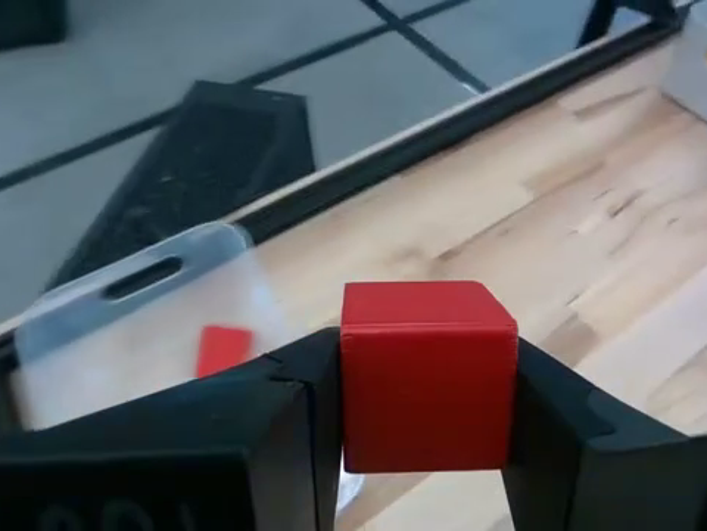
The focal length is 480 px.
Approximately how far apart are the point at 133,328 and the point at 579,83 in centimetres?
52.4

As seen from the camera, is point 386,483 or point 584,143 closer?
point 386,483

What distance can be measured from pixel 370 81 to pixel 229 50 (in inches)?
26.72

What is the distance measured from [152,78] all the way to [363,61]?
89.2cm

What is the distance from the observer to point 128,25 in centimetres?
228.0

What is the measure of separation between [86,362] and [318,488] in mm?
352

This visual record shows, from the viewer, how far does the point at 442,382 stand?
0.269 ft

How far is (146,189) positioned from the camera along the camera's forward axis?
85.3 cm

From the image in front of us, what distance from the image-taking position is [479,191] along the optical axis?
44.9cm

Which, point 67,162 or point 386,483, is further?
point 67,162

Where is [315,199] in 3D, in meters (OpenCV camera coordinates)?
(-0.033, -0.059, 0.431)

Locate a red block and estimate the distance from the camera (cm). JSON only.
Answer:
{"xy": [426, 376], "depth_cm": 8.2}

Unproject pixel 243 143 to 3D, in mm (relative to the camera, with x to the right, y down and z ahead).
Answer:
(-207, -229, 908)

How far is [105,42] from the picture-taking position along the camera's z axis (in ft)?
7.267

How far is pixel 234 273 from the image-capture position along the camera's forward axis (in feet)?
1.328

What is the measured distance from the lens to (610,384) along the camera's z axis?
337mm

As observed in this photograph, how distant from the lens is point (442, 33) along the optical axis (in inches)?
82.01

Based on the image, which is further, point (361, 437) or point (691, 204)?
point (691, 204)
